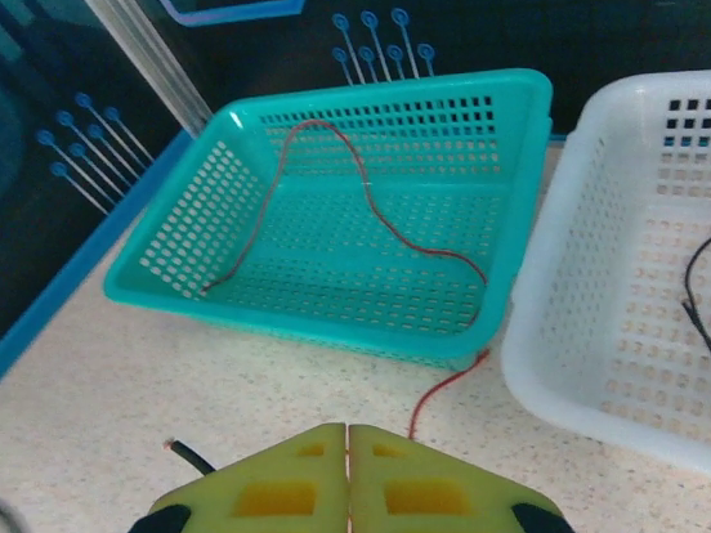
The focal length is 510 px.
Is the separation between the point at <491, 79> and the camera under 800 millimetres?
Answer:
Yes.
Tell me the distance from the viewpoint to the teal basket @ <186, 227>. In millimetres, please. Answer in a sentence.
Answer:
The camera is separated from the teal basket @ <186, 227> by 505 millimetres.
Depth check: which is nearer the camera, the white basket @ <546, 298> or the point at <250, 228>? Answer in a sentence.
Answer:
Of the white basket @ <546, 298> and the point at <250, 228>, the lower depth value goes to the white basket @ <546, 298>.
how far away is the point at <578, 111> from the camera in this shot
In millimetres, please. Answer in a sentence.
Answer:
The distance between the lens and the point at <578, 111> is 484 millimetres.
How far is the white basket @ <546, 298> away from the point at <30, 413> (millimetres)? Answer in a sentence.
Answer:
distance from the white basket @ <546, 298> to the point at <30, 413> is roughly 537 millimetres
